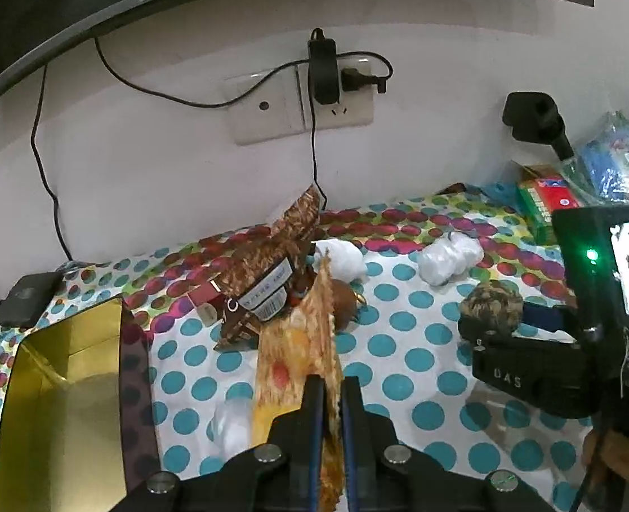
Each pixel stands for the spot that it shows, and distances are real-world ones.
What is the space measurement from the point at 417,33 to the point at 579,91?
304 millimetres

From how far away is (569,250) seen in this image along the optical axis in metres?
0.128

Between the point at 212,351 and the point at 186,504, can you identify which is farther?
the point at 212,351

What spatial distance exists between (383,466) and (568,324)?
0.211 m

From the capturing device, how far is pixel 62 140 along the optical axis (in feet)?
1.134

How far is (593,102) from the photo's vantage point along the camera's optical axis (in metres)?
0.398

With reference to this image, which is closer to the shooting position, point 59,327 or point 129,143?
point 59,327

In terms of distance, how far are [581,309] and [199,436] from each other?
267 mm

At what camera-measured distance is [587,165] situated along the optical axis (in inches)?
14.76

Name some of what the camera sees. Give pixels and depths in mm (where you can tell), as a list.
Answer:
- flat orange-yellow printed packet (297, 354)
- gold open box (61, 388): 275 mm

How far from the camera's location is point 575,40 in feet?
1.098

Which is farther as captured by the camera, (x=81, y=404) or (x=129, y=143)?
(x=129, y=143)

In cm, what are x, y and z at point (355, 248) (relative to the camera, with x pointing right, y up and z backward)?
(3.9, 0.7, -33.6)

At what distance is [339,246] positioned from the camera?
33.2cm

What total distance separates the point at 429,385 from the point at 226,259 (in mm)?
278

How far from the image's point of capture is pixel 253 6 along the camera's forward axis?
0.304m

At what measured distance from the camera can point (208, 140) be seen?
0.390m

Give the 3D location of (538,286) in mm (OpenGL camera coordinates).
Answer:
(230, -26, -302)
